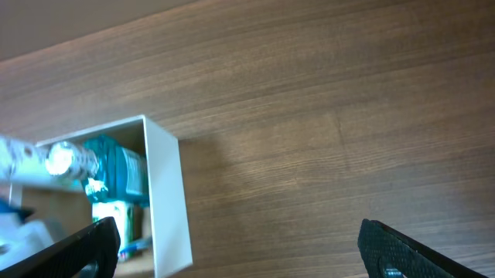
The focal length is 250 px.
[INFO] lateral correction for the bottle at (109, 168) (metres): left: 0.145
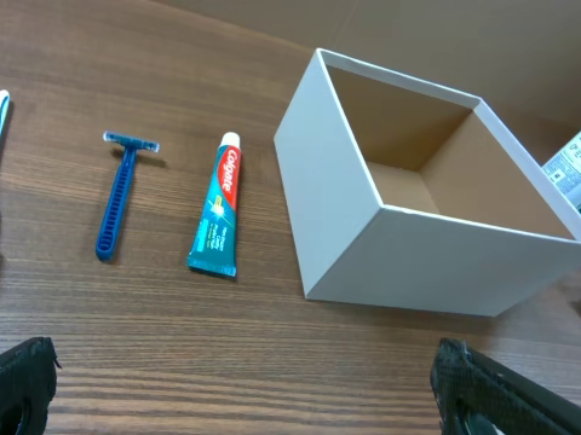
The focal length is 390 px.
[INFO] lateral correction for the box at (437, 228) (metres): right: 0.113
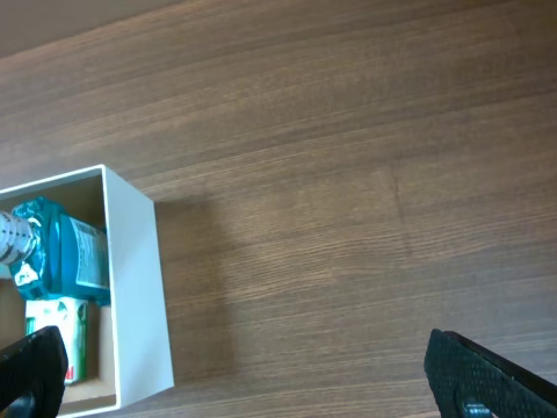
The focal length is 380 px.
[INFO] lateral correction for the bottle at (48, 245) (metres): left: 0.147
